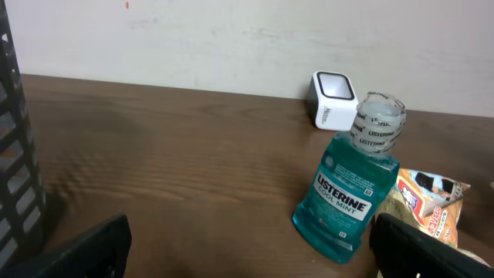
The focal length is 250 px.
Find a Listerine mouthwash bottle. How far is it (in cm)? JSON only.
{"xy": [353, 181], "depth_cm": 22.2}
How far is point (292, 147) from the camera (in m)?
0.451
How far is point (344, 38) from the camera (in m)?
0.563
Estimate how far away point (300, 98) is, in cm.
63.3
